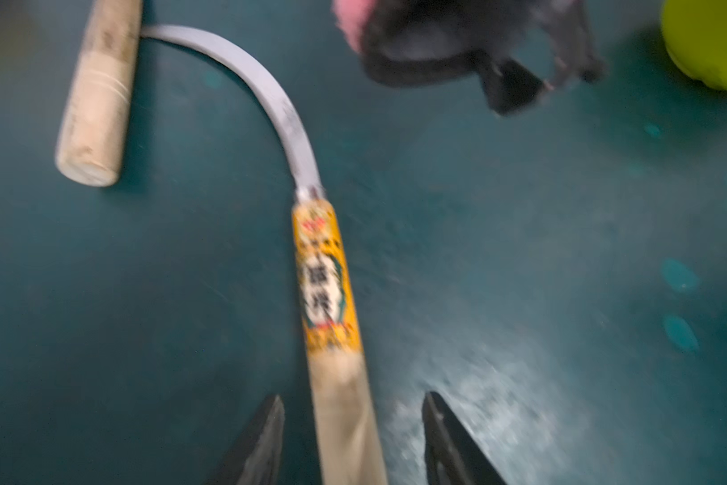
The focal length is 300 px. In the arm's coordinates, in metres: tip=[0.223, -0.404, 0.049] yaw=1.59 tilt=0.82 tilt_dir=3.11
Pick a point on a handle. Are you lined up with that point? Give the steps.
Handle: at (90, 147)
Where the gripper would land, going straight down: (352, 410)
Gap right in the picture ≈ -0.124 m
Gap up in the picture ≈ 0.106 m
Picture right, in the arm's axes = (cos(yaw), sin(yaw)) = (cos(1.59), sin(1.59)) = (-0.019, 1.000)
Picture up, in the arm's axes = (-sin(yaw), cos(yaw)) = (-1.000, -0.019)
Move = gap right × picture right + gap up × picture up = -0.124 × (-0.019, 1.000) + 0.106 × (-1.000, -0.019) = (-0.104, -0.126) m
New position = tip + move = (0.223, -0.404) + (-0.104, -0.126) = (0.119, -0.530) m
Distance to move = √((-0.104)² + (-0.126)²) = 0.163 m
Lined up (within 0.02 m)? 0.163 ≥ 0.02, so no
